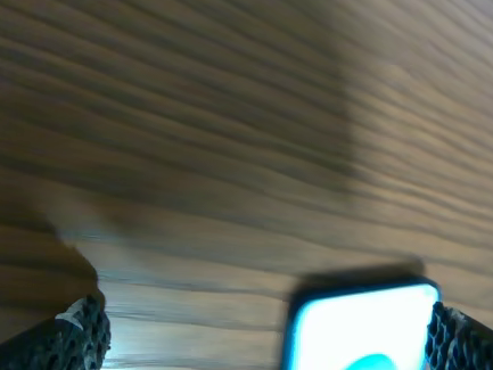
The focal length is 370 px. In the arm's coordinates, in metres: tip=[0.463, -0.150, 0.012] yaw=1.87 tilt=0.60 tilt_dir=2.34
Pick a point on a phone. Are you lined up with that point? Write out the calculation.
Phone: at (353, 352)
Where the gripper would land if it went straight down: (225, 293)
Offset right in the image: about 0.049 m
Offset up in the image: about -0.033 m
Image right, in the arm's axes = (cos(yaw), sin(yaw)) = (cos(1.87), sin(1.87)) = (-0.295, 0.956)
Image up, in the arm's axes = (-sin(yaw), cos(yaw)) = (-0.956, -0.295)
Move = offset right * image right + offset up * image up = 0.049 * (-0.295, 0.956) + (-0.033) * (-0.956, -0.295) = (0.017, 0.057) m
Target = tip + move = (0.463, -0.150) + (0.017, 0.057) = (0.480, -0.093) m
Length of the move = sqrt(0.017^2 + 0.057^2) = 0.059 m
Lined up (within 0.02 m)? 0.059 >= 0.02, so no
